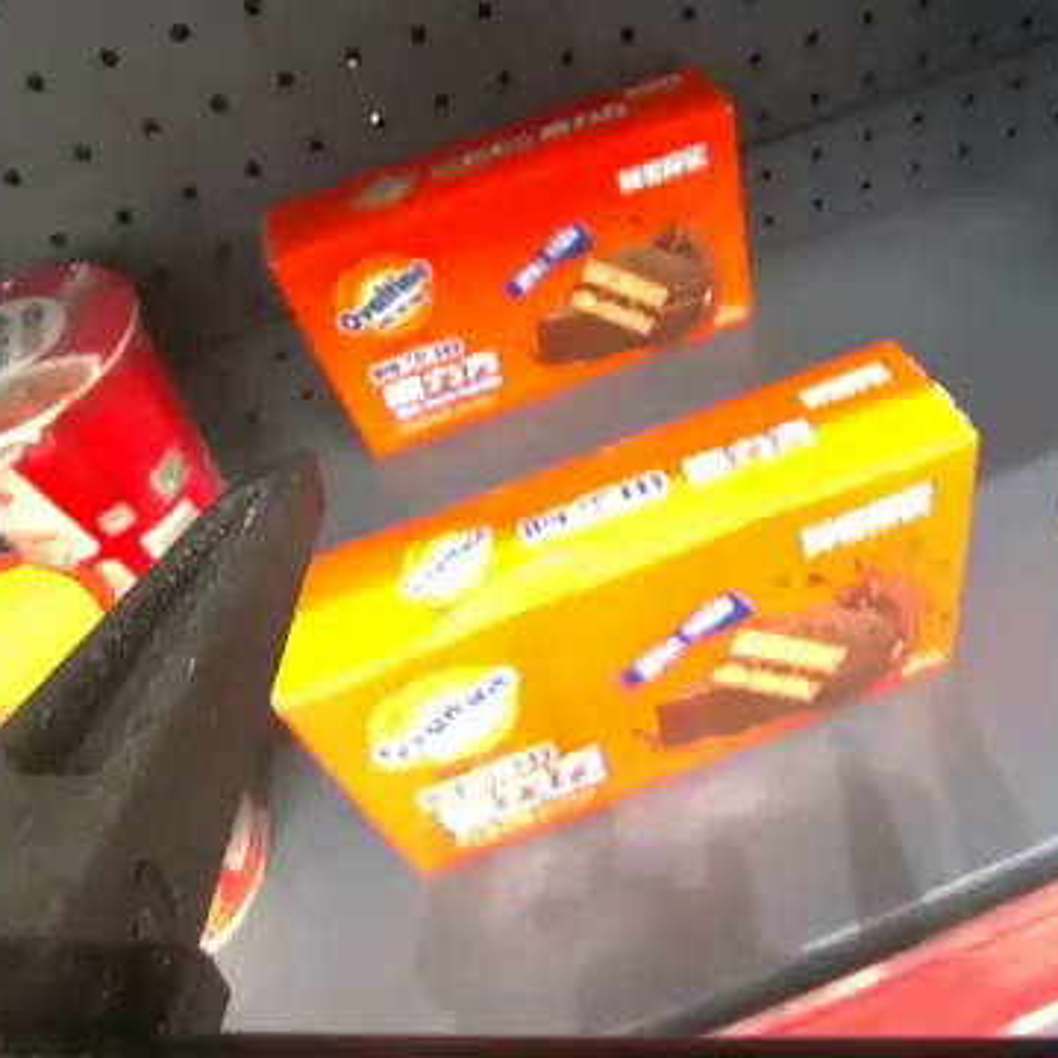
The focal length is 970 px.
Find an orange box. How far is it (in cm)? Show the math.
Pixel: (662, 601)
Edges: (301, 740), (972, 486)
Size in the image = sqrt((972 - 301)^2 + (740 - 486)^2) = 717 px
True size ≈ 17.1 cm
Depth = focal length * true size / size in the image = 970 * 17.1 / 717 = 23.1 cm
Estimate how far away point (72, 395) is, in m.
0.29
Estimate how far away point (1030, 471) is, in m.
0.34
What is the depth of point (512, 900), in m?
0.28
